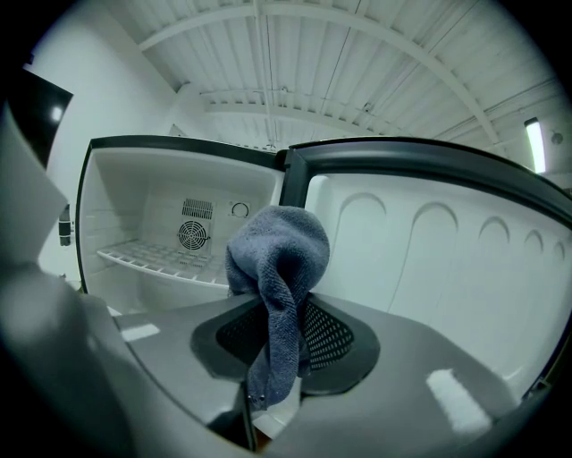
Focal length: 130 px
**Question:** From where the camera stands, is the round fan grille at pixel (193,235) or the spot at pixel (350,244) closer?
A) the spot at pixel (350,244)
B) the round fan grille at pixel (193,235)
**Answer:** A) the spot at pixel (350,244)

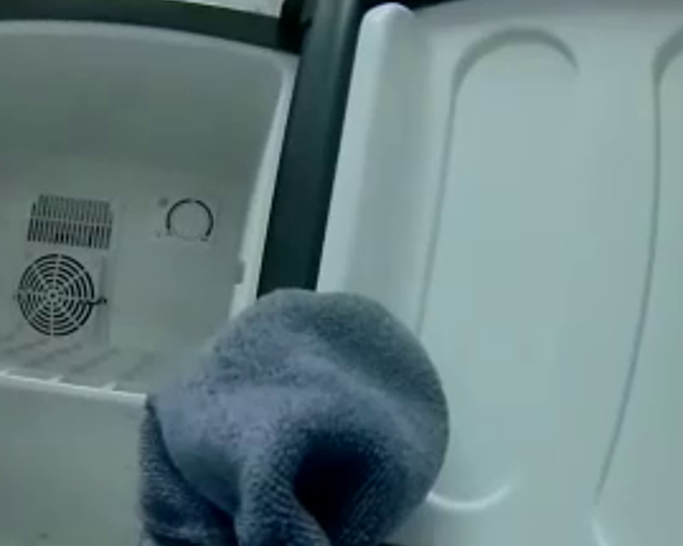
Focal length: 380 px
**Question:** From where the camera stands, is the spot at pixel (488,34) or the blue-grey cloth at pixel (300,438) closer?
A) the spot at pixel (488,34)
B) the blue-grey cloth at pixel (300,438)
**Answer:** B) the blue-grey cloth at pixel (300,438)

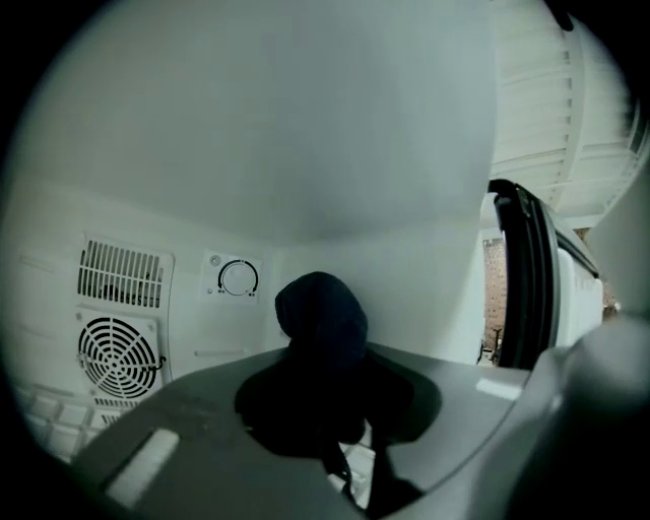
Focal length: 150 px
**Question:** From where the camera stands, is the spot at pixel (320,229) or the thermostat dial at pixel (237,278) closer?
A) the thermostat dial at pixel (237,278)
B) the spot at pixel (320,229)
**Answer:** B) the spot at pixel (320,229)

